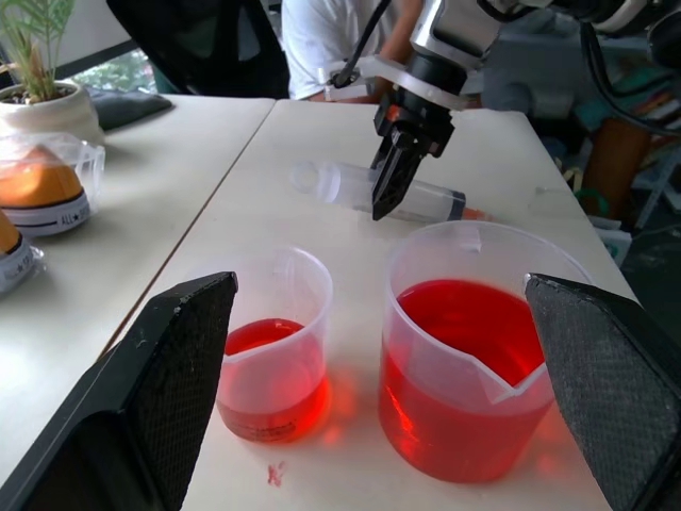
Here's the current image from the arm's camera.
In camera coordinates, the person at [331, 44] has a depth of 32.7 in.
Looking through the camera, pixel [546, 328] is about 3.5 in away.
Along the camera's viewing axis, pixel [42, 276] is 13.0 in out.
